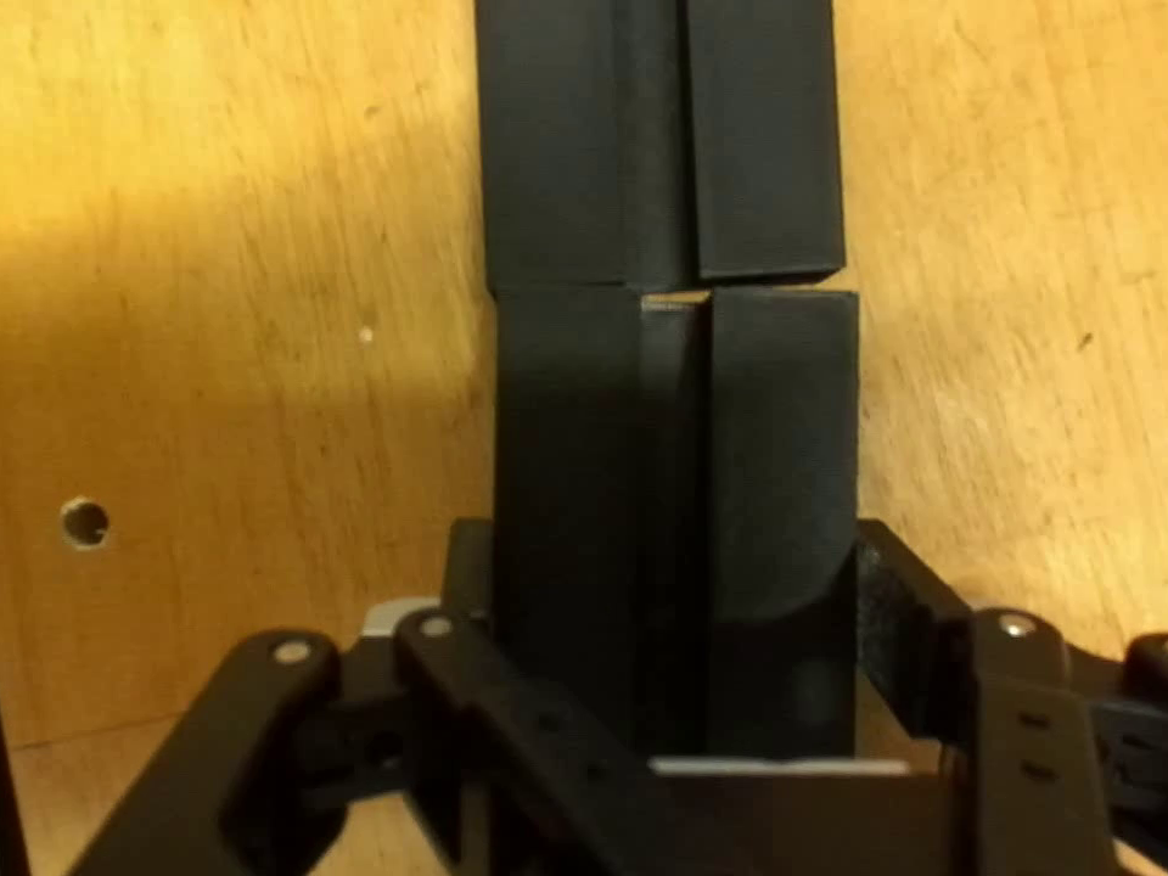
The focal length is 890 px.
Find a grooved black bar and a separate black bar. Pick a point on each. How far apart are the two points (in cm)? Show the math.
Grooved black bar: pixel (567, 397), depth ≈ 13.9 cm
Separate black bar: pixel (784, 332), depth ≈ 13.9 cm
Difference across the image ≈ 3.5 cm
Depth difference = 13.9 - 13.9 = 0.0 cm
Distance = √(difference across the image² + depth difference²) = √(3.5² + 0.0²) = 3.5 cm
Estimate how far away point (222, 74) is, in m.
0.18
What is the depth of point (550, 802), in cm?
8.3
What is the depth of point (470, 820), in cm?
10.2
